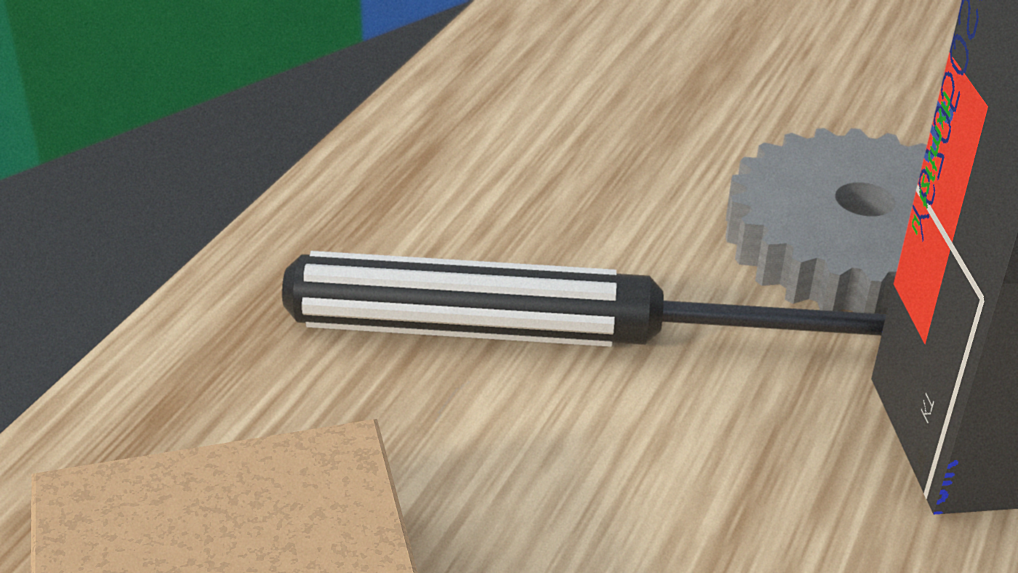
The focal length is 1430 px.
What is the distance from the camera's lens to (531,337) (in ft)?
0.973

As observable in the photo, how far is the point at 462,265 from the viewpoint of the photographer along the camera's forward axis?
29.6cm

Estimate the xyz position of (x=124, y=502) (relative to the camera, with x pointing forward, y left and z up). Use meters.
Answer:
(0.231, 0.062, -0.035)

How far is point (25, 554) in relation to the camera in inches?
9.93

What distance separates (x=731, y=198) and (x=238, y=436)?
0.406ft

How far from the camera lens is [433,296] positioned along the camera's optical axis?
0.292m

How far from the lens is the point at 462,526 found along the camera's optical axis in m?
0.259

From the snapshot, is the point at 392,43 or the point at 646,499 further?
the point at 392,43

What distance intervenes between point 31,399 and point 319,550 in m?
0.091

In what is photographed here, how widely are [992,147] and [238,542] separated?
13.6cm

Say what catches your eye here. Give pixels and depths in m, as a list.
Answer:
- screwdriver [516,302]: 0.291 m

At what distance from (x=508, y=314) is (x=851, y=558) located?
83 mm

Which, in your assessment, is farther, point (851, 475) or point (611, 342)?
point (611, 342)

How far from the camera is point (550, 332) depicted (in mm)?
294

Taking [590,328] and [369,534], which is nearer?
[369,534]

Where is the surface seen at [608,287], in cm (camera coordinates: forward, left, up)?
(29.1, -2.0, 0.0)

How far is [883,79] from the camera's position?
15.36 inches

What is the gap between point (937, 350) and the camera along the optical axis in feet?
0.844
